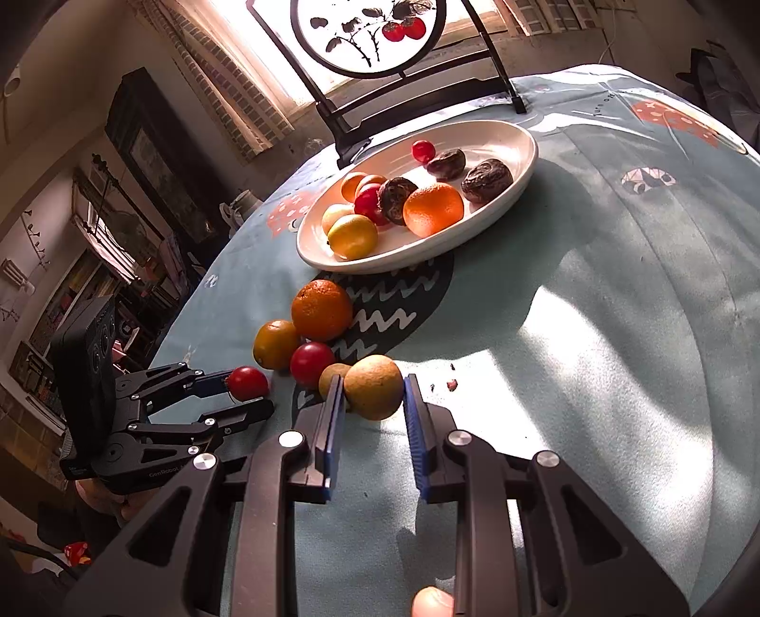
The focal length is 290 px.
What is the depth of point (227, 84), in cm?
87.7
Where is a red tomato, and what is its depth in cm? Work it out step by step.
Position in the image: (309, 359)
Edges: (297, 382), (324, 343)
Apparent span = sqrt((324 - 297)^2 + (382 - 343)^2) = 47 px
Physical span ≈ 3.1 cm
Depth = focal length * physical span / apparent span = 290 * 3.1 / 47 = 19.1 cm
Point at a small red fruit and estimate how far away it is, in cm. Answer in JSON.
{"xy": [246, 382], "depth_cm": 20.0}
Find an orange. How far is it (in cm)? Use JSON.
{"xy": [433, 209], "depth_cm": 18.7}
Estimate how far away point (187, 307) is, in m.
0.46
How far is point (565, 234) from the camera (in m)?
0.16
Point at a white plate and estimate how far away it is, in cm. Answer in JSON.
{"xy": [481, 140], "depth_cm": 28.2}
